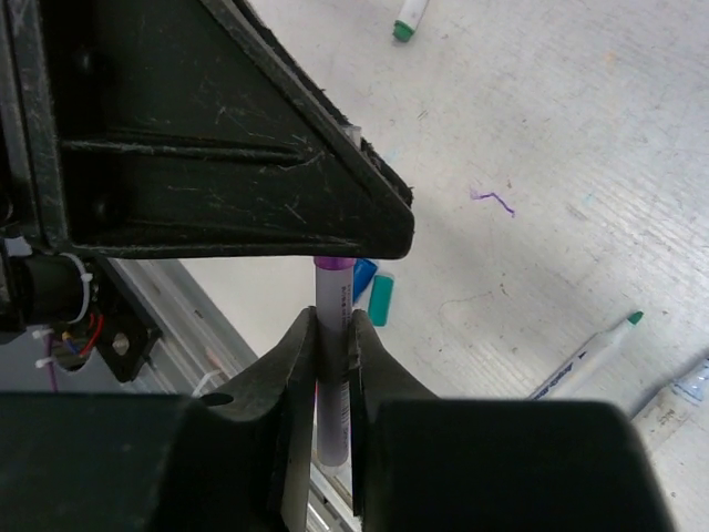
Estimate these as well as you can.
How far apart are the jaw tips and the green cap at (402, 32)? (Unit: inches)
7.6
